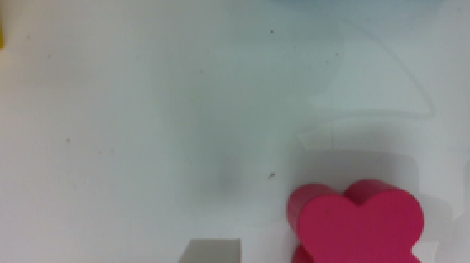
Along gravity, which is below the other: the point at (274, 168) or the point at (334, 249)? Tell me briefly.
It's the point at (274, 168).
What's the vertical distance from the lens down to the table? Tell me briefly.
The camera is at 0.167 metres.
